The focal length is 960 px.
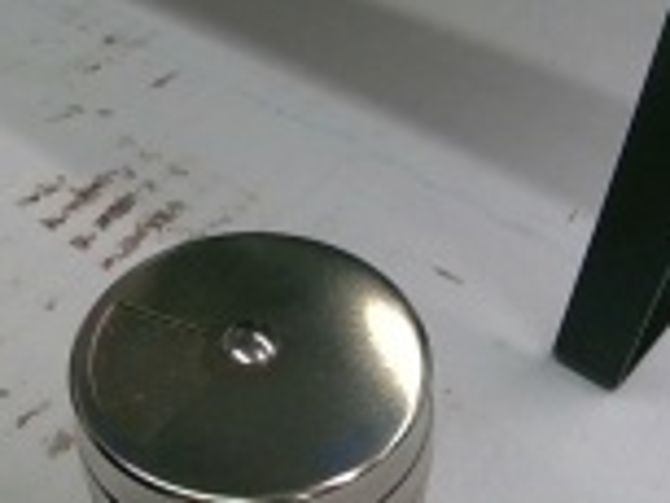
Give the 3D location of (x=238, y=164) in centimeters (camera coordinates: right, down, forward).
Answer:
(-2.7, -2.4, 25.7)

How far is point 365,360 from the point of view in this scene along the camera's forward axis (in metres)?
0.104

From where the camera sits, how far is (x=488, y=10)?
32.0cm

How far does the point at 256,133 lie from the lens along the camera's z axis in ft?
0.876

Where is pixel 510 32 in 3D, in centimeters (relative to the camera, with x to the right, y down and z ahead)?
(5.4, -7.0, 30.9)

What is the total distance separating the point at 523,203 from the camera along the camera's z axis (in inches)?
9.73

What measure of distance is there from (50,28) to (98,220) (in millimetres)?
104

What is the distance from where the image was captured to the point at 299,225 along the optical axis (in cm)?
23.8

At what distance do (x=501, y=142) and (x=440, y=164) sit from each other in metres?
0.020

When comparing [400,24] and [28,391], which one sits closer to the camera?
[28,391]

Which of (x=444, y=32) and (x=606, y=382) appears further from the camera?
(x=444, y=32)

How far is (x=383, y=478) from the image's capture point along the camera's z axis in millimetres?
97

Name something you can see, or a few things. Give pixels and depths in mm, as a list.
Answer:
- canister [251, 483]: 93 mm

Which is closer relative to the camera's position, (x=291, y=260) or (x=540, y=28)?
(x=291, y=260)

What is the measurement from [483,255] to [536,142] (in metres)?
0.050

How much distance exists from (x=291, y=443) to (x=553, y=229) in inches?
6.17

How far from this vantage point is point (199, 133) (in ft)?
0.874

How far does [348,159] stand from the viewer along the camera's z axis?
0.849 ft
